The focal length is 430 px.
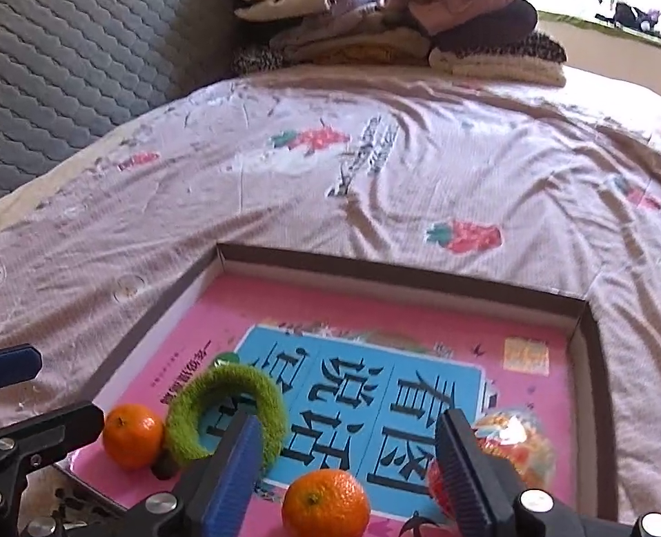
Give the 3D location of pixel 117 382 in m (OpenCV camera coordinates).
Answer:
(-0.146, 0.074, 0.254)

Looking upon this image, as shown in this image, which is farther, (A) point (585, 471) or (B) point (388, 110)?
(B) point (388, 110)

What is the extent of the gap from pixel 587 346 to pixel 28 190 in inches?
32.00

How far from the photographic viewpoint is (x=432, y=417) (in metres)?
0.23

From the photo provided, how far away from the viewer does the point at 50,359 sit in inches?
11.17

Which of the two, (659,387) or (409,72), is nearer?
(659,387)

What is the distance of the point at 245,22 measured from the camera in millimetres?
1225

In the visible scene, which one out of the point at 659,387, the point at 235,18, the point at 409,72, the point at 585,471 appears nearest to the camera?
the point at 585,471

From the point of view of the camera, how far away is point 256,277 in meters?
0.35

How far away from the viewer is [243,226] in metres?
0.42

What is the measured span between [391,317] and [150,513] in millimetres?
250

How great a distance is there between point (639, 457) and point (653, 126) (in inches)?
33.29

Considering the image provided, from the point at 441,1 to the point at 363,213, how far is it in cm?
89.2

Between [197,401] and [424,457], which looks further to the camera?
[197,401]

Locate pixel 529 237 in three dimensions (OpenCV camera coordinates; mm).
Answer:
(192, -33, 380)

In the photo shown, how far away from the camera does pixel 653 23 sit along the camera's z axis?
1869 millimetres

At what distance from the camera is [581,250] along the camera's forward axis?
14.08 inches

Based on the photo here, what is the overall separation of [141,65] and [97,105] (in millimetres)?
178

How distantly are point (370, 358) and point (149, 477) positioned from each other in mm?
160

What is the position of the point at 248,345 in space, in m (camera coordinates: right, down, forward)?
(-0.058, 0.054, 0.293)

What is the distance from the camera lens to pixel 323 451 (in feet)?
0.71

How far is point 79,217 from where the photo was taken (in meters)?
0.47

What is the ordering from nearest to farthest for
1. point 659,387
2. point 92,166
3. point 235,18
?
point 659,387
point 92,166
point 235,18
